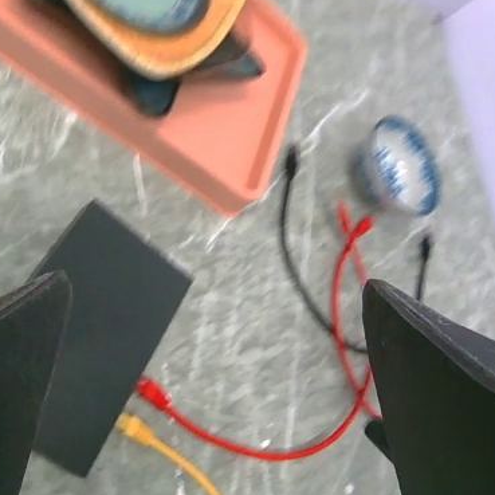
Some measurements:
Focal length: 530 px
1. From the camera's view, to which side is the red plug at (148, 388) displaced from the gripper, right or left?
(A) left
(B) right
A
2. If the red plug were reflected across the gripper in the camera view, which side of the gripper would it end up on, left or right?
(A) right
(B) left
A
